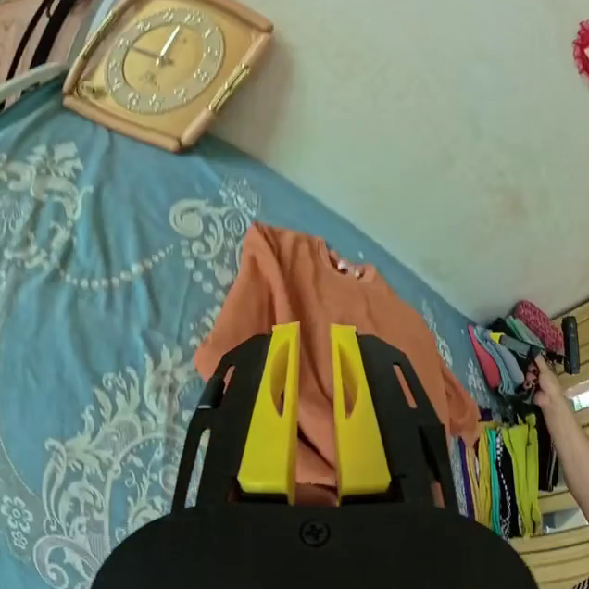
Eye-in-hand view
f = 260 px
### Does the spot at pixel (249, 557) sit beyond the 0.08m mark from the camera?
Nope.

### Order the spot at pixel (116, 469) and the spot at pixel (188, 336) by distance to the camera: which is closest? Use a full sentence.
Of the spot at pixel (116, 469) and the spot at pixel (188, 336), the lower depth value goes to the spot at pixel (116, 469).

### How much farther off is the spot at pixel (444, 291) than the spot at pixel (128, 316), in meters? Use a full sentence.
How much farther the spot at pixel (444, 291) is than the spot at pixel (128, 316) from the camera: 1.034m.

### Estimate how far from the lens the spot at pixel (457, 291) is. (in meters) Use a full sentence.
The camera's distance to the spot at pixel (457, 291) comes out to 1.430m.

### how far away is the spot at pixel (457, 291) from the spot at pixel (494, 274)
(in meters) Use a full sentence.
The distance from the spot at pixel (494, 274) to the spot at pixel (457, 291) is 0.255m.

### how far away is the spot at pixel (494, 274) from the camera in this shot
(in meters) Use a full sentence.
The spot at pixel (494, 274) sits 1.293m from the camera.

